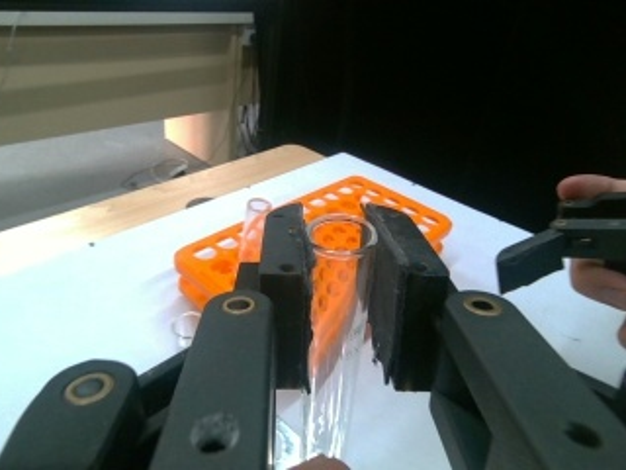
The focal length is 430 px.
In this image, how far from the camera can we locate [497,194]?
112.2 centimetres

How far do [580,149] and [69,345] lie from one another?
105.4cm

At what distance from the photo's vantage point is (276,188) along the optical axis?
0.54 metres

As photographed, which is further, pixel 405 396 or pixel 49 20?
pixel 49 20

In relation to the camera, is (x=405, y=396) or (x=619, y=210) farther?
(x=405, y=396)

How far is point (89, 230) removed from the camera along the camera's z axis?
0.44 m

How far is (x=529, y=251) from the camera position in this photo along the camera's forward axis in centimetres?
23.0

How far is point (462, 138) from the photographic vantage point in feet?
3.79

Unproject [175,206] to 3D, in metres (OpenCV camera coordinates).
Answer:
(-0.167, -0.034, 0.505)

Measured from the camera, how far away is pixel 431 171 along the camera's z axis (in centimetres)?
124.7

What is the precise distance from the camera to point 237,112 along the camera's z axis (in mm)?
1829

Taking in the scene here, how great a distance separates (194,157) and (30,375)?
6.535 feet

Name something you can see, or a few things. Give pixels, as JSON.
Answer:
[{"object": "glass tube", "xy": [337, 284]}]

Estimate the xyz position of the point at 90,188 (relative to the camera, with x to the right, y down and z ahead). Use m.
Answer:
(-0.952, -0.197, 1.768)

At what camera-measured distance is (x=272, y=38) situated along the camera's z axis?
54.53 inches

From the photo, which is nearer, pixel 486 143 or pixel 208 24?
pixel 486 143

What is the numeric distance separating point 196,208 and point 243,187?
109 millimetres

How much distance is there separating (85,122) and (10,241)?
48.92 inches
